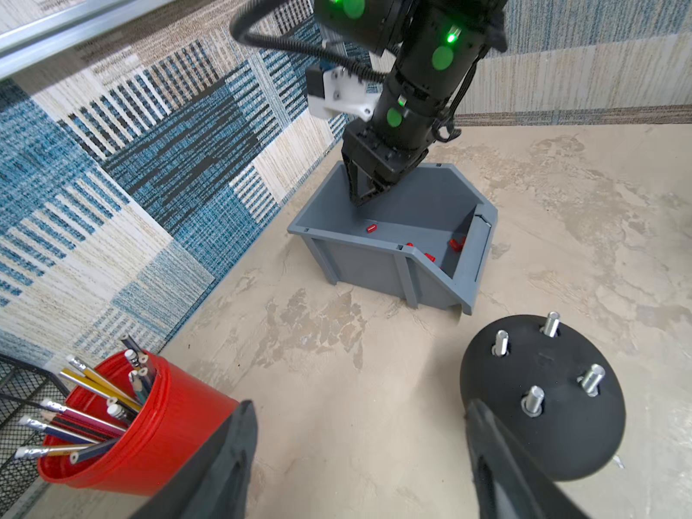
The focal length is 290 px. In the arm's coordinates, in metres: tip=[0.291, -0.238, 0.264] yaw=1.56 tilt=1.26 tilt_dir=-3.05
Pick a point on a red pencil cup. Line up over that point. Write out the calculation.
Red pencil cup: at (150, 430)
Where the gripper would land: (448, 503)
Offset right in the picture ≈ -0.223 m
Offset up in the picture ≈ 0.040 m
Picture right, in the arm's axes = (cos(yaw), sin(yaw)) = (cos(1.56), sin(1.56)) = (0.011, 1.000)
Picture up, in the arm's axes = (-sin(yaw), cos(yaw)) = (-1.000, 0.011)
Move = offset right × picture right + offset up × picture up = -0.223 × (0.011, 1.000) + 0.040 × (-1.000, 0.011) = (-0.042, -0.223) m
Target = tip + move = (0.291, -0.238) + (-0.042, -0.223) = (0.249, -0.461) m
Distance to move = √((-0.042)² + (-0.223)²) = 0.227 m
Lined up before moving (within 0.02 m)? 0.227 ≥ 0.02, so no
